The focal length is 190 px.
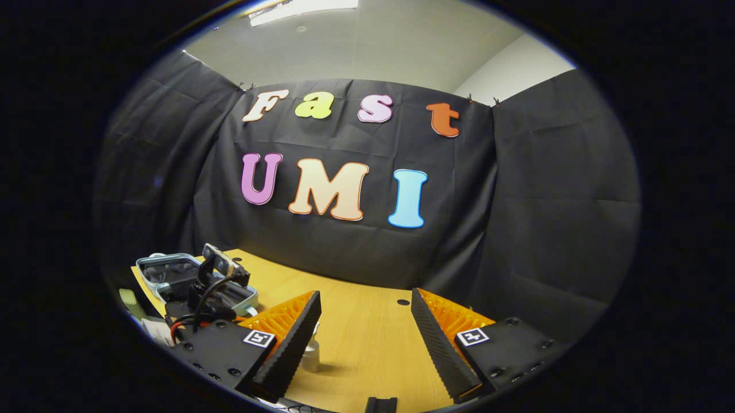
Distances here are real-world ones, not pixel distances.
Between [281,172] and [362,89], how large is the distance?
77.6 cm

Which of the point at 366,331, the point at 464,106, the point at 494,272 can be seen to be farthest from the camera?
the point at 464,106

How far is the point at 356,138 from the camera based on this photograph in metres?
0.90

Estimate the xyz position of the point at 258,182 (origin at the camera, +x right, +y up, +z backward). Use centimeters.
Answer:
(-61.3, 18.7, -87.9)

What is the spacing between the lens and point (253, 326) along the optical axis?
7.2 cm

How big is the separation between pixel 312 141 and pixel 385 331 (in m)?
1.04

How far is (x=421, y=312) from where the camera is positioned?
11.2cm

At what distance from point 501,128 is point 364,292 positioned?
1257mm

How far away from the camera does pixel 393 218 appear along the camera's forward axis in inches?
33.30

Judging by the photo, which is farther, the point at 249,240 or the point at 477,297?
the point at 249,240

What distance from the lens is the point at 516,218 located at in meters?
0.61

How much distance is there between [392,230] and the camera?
84.3 cm

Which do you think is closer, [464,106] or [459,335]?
[459,335]

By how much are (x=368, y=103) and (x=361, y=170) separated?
507 mm

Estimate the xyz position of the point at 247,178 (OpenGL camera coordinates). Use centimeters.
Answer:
(-70.0, 21.7, -87.8)

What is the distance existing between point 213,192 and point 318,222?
2.650 ft

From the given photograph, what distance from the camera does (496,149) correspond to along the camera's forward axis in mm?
790

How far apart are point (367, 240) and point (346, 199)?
0.781 feet

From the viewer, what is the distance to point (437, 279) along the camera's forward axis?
0.83 metres

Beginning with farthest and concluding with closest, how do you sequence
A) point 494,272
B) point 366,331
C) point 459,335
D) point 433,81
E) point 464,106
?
point 433,81 > point 464,106 > point 494,272 > point 366,331 > point 459,335

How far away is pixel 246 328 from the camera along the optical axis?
6.4 centimetres

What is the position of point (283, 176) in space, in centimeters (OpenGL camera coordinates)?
(-44.5, 21.1, -87.7)

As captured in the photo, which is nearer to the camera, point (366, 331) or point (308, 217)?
point (366, 331)
